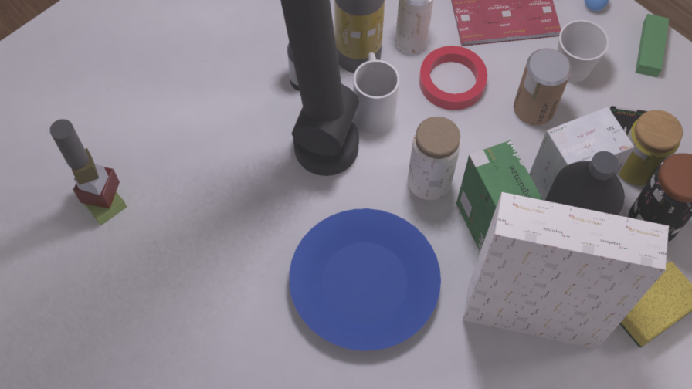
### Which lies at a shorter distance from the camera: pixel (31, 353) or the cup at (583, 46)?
pixel (31, 353)

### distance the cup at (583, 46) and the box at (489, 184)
roughly 0.39 m

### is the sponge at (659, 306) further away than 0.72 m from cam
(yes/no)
yes

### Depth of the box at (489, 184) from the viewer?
roughly 1.22 m

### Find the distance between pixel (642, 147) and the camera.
roughly 1.31 m

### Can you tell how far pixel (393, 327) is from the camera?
roughly 1.28 m

